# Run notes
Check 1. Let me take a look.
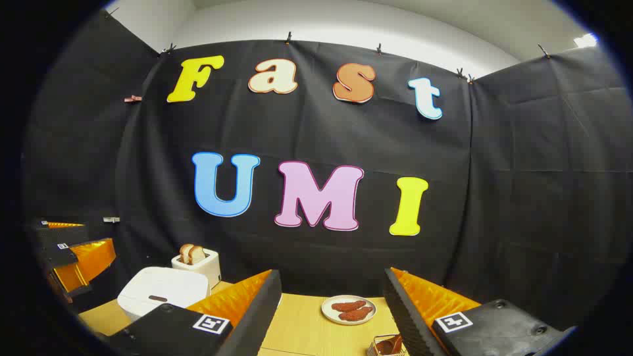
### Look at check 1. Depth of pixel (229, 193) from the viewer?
34.7 inches

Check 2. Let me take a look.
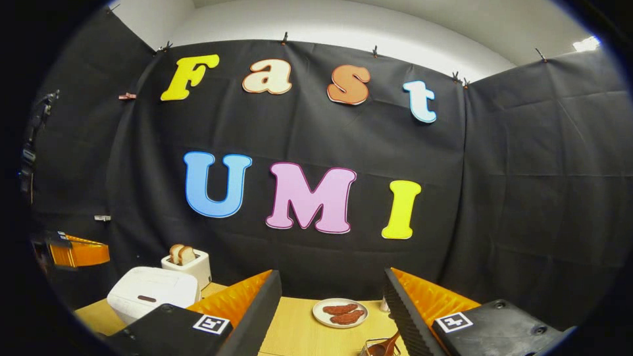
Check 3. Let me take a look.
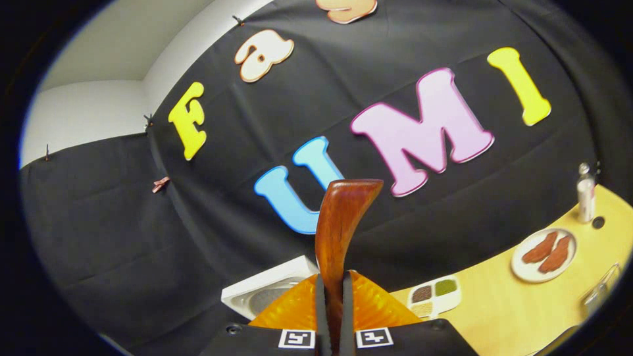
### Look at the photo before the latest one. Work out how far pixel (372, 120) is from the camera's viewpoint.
36.9 inches

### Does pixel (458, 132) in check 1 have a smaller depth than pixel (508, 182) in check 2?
no

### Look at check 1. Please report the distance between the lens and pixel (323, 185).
35.2 inches

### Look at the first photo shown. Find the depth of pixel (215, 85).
34.0 inches

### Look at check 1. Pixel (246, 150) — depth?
35.0 inches

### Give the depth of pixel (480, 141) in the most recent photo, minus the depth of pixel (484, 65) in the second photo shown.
-27.7 inches

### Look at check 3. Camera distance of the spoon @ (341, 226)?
4.3 inches

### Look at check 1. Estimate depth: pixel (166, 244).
30.6 inches

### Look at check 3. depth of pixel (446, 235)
22.4 inches

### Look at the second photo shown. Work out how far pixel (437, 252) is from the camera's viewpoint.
35.2 inches

